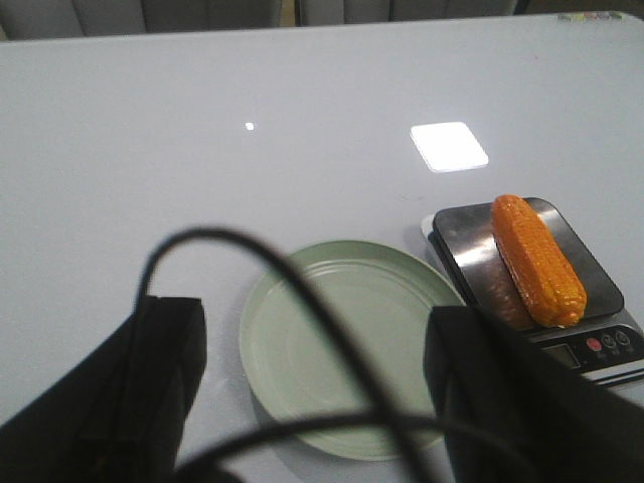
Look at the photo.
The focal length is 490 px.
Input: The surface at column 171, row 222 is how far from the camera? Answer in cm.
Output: around 50.4 centimeters
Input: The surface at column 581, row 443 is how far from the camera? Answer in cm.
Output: around 6.7 centimeters
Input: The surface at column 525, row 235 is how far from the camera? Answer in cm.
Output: around 42.7 centimeters
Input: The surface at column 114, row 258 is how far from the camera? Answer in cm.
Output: around 47.0 centimeters
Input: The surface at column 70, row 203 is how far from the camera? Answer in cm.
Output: around 51.3 centimeters
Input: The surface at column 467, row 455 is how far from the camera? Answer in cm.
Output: around 7.8 centimeters
